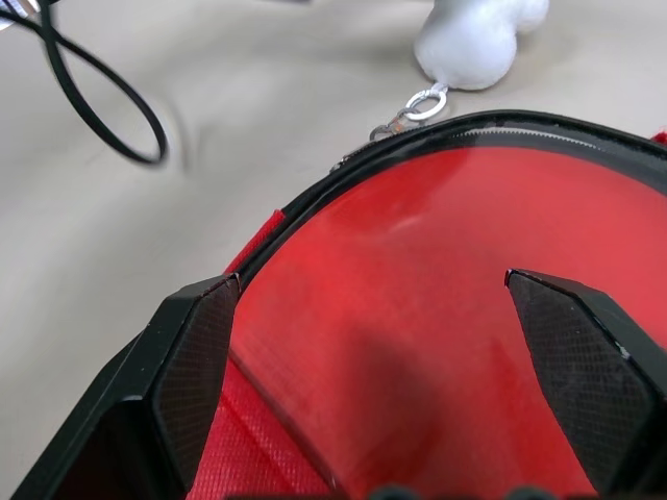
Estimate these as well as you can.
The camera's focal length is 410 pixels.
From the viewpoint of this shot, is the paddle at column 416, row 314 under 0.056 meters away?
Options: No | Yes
No
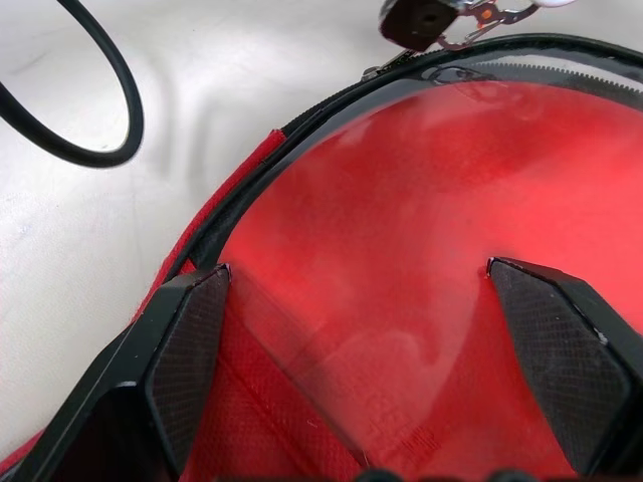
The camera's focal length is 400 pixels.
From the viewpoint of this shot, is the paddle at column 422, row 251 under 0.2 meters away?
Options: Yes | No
Yes
